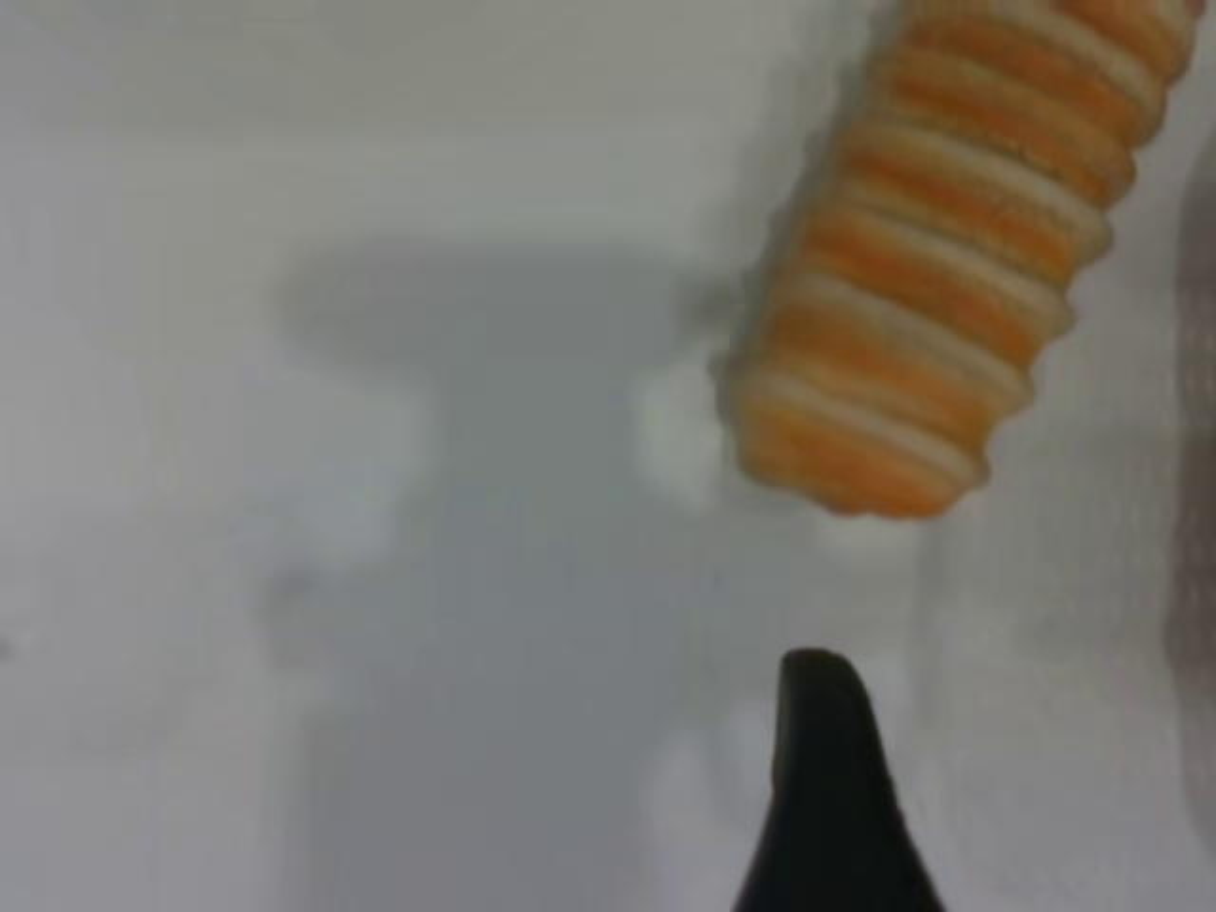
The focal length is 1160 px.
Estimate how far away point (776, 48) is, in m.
0.25
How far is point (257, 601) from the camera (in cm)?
24.7
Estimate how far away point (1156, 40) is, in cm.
21.0
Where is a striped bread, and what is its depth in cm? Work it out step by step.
Pixel: (918, 285)
Edge pixels: (830, 173), (1068, 284)
Span in the image = √((1068 − 830)² + (284 − 173)²) = 263 px
True span ≈ 4.9 cm
Depth = focal length × true span / span in the image = 1160 × 4.9 / 263 = 21.6 cm
